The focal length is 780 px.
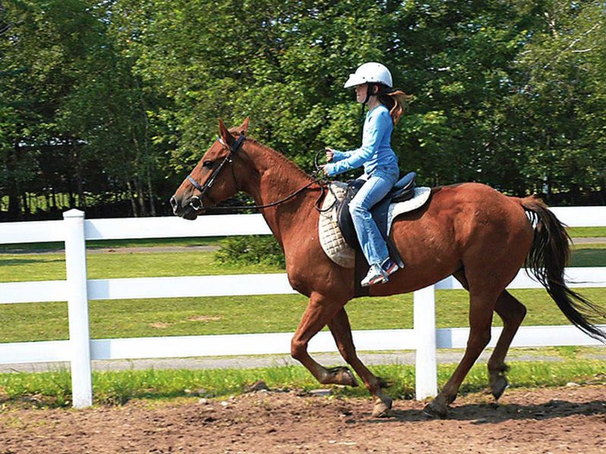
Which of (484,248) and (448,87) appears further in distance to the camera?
(448,87)

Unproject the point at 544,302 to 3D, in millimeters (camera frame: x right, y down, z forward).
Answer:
(4524, 1418, 14703)

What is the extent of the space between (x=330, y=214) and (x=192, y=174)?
1213 millimetres

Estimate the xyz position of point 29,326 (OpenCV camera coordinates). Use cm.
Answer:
(-442, 162, 1266)

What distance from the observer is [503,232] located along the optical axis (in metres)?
6.51

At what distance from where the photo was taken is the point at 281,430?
19.8 ft

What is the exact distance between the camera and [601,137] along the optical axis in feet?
84.0

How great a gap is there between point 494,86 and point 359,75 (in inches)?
528

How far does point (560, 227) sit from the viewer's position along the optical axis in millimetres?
6894

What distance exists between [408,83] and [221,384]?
39.5 feet

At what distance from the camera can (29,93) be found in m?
37.1

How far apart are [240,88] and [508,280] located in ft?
43.3

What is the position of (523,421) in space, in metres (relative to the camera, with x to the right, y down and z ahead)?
(1.75, 1.54, 6.20)

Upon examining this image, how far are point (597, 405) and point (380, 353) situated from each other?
2988 mm

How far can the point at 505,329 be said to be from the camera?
694cm

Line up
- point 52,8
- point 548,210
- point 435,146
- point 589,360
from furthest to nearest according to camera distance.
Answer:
point 52,8 → point 435,146 → point 589,360 → point 548,210

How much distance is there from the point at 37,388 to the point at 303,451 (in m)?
3.13

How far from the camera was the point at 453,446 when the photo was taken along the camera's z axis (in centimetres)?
555

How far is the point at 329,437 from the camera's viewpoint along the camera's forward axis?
5.84m

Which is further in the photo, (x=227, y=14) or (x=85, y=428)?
(x=227, y=14)

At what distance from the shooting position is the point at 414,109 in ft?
59.3

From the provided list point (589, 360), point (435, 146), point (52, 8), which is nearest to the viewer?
point (589, 360)

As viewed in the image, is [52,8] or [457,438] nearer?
[457,438]
